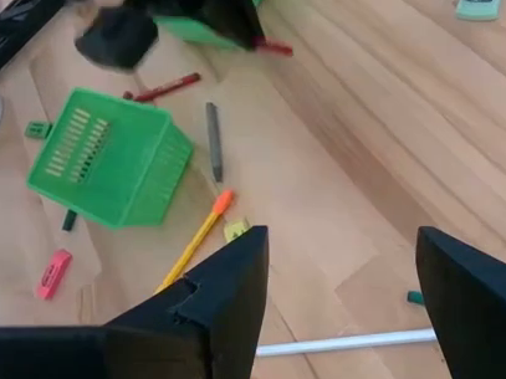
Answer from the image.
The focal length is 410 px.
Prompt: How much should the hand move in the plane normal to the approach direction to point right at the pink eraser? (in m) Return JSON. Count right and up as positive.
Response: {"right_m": -0.274, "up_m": -0.179}

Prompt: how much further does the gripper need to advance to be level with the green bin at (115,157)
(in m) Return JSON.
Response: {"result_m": 0.328}

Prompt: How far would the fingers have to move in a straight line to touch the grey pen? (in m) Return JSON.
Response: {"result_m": 0.315}

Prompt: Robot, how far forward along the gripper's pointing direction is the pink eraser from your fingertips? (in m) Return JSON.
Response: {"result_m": 0.272}

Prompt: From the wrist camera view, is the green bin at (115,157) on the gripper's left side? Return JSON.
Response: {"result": true}

